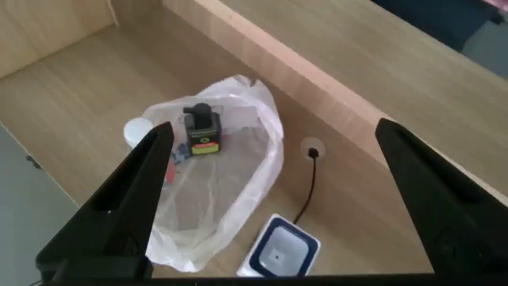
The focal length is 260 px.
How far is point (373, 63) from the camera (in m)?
0.348
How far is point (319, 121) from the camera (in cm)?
60.5
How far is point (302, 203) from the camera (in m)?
0.515
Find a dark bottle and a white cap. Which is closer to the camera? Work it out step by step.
Dark bottle: pixel (203, 132), depth ≈ 44.3 cm
White cap: pixel (136, 130), depth ≈ 33.0 cm
Compare the depths: 33.0 < 44.3
Closer: white cap
